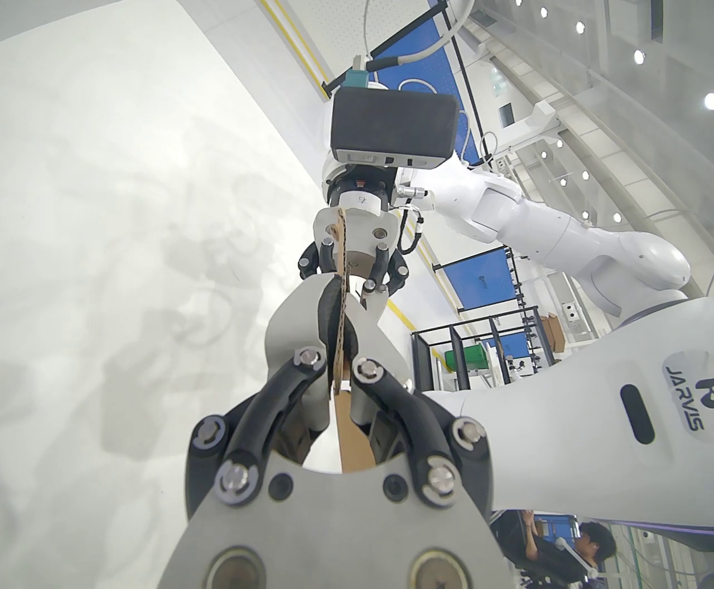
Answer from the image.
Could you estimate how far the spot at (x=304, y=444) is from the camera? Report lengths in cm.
8.9 cm, roughly.

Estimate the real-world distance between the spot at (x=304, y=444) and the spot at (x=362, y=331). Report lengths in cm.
Approximately 4.5 cm.

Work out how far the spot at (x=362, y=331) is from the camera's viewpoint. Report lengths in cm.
Looks like 10.7 cm.

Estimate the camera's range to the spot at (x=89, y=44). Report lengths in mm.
It's 245 mm away.

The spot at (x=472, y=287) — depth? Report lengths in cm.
Around 401.6 cm.

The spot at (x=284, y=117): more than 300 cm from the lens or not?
no

